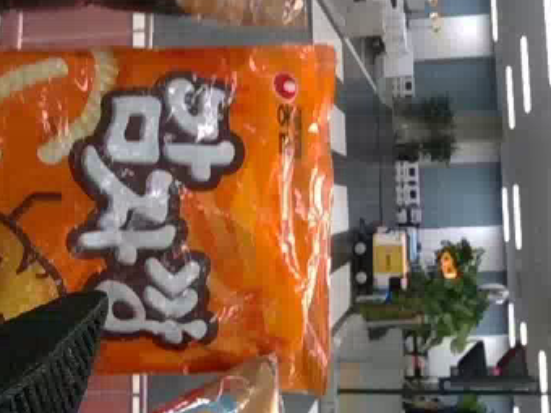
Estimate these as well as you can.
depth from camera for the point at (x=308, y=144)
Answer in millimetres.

300 millimetres

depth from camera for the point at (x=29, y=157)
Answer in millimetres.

265 millimetres

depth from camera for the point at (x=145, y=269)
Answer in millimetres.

277 millimetres

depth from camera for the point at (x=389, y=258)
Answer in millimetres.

6825 millimetres

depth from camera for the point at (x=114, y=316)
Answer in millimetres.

278 millimetres

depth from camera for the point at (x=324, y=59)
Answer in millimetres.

319 millimetres

